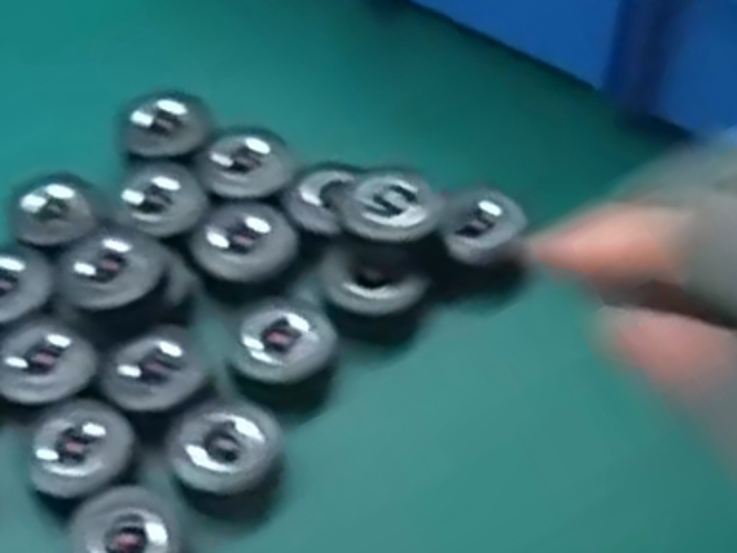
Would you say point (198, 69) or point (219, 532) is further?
point (198, 69)

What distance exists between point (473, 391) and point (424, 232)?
0.193ft

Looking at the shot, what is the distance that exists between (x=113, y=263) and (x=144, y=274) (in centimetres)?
1.2

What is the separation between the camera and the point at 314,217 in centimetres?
47.8

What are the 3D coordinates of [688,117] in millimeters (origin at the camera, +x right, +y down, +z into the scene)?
(120, -60, 516)

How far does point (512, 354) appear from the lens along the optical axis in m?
0.466

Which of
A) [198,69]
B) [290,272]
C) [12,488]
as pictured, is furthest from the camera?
[198,69]

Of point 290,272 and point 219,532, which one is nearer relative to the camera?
point 219,532

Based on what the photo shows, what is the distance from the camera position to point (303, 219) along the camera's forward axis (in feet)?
1.568

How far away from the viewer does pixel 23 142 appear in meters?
0.760

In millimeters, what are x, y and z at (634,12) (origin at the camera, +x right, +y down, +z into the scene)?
(95, -94, 489)

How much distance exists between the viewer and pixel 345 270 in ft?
1.537

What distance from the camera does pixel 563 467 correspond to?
1.500ft

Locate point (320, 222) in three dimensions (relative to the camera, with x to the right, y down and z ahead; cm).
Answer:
(-1.8, -1.9, 47.6)

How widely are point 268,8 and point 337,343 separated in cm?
34.7

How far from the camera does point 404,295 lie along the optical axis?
0.456 meters

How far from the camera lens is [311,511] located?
446 millimetres

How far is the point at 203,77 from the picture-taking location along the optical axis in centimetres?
76.8

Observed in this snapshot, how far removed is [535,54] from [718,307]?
0.258 meters

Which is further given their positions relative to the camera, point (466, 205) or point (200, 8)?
point (200, 8)

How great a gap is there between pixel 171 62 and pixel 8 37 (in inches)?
3.84

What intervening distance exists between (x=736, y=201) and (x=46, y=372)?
0.773 feet

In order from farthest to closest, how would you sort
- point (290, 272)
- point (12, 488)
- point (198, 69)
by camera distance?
point (198, 69) > point (290, 272) > point (12, 488)
